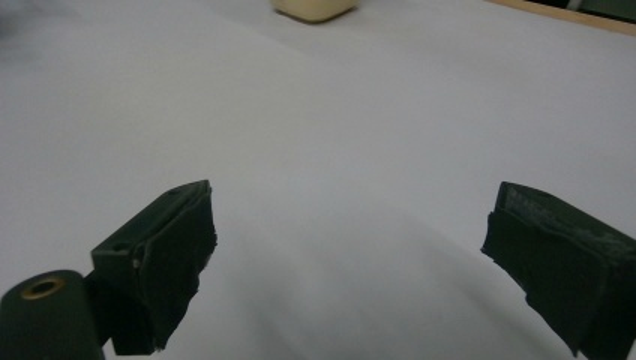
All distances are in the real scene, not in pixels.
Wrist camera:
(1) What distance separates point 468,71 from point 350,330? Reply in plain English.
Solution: The 3D distance between point 468,71 and point 350,330 comes to 234 mm.
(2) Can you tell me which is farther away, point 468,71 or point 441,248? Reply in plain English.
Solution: Of point 468,71 and point 441,248, the camera is farther from point 468,71.
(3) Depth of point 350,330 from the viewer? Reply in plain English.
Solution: Measured from the camera, point 350,330 is 131 mm away.
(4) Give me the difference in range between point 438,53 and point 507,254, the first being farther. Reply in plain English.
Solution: Subtracting the depth of point 507,254 from that of point 438,53 gives 209 mm.
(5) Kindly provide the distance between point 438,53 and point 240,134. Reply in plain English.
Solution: Point 438,53 and point 240,134 are 196 mm apart.
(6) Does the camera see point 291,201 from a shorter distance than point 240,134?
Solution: yes
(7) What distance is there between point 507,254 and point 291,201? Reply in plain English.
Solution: A string stretched from point 507,254 to point 291,201 would measure 113 mm.
